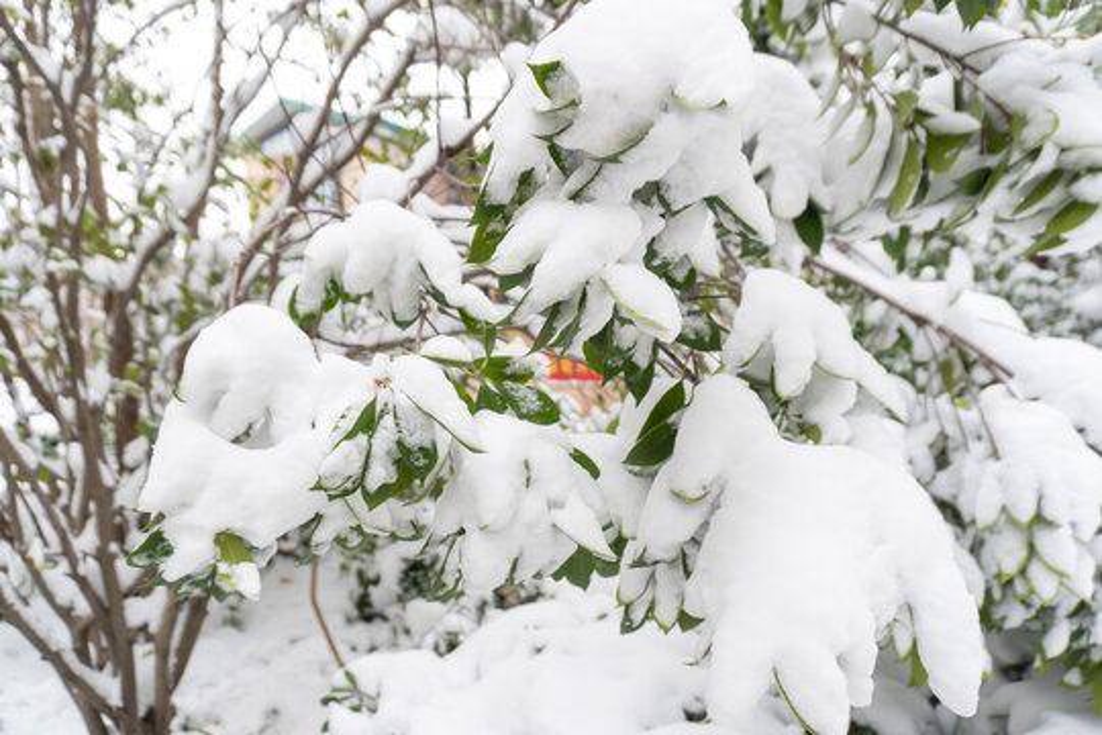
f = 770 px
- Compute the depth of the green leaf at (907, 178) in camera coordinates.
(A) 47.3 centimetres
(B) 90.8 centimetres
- B
